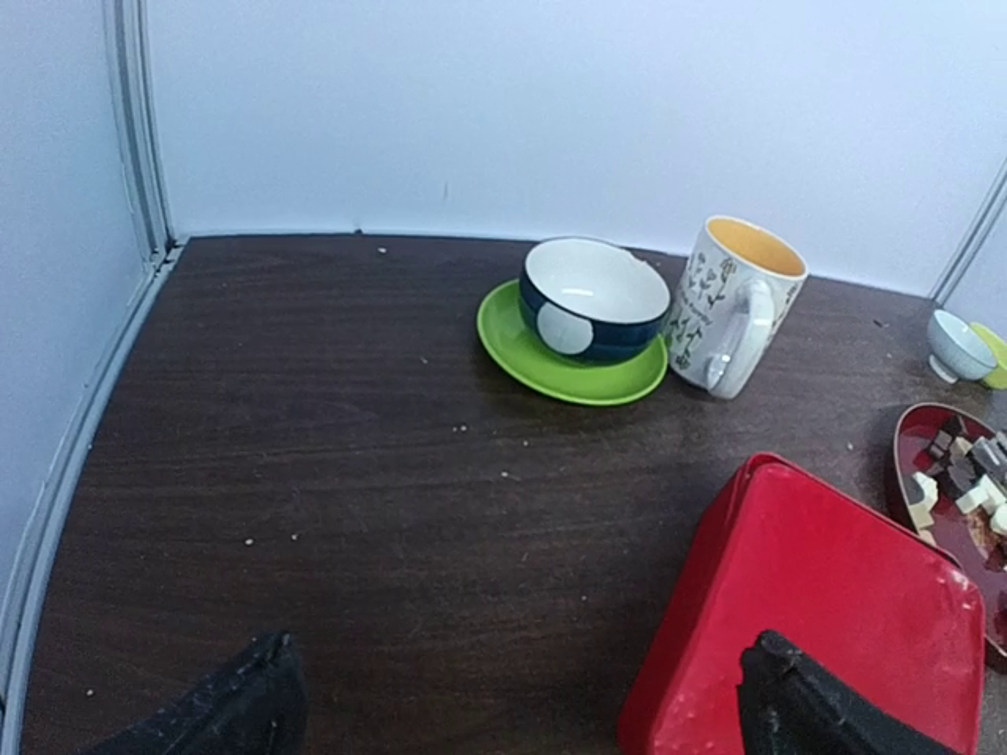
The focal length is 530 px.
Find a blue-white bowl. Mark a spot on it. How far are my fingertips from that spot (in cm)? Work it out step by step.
Where the fingertips would meet: at (522, 667), depth ≈ 9.3 cm
Blue-white bowl: at (620, 299), depth ≈ 40.8 cm
Ahead = object depth − fingertip depth = 40.8 − 9.3 = 31.5 cm
Right of the fingertips ≈ 8.1 cm
Down from the fingertips ≈ -12.7 cm
Total distance = √(ahead² + right² + down²) = √(31.5² + 8.1² + (-12.7)²) = 34.9 cm
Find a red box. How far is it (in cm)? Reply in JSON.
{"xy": [795, 559], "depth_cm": 22.7}
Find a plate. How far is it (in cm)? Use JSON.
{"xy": [907, 449], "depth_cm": 40.5}
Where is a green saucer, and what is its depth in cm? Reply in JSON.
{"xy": [512, 345], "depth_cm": 39.5}
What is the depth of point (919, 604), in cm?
21.4
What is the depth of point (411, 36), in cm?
39.8
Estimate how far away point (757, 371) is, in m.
0.450
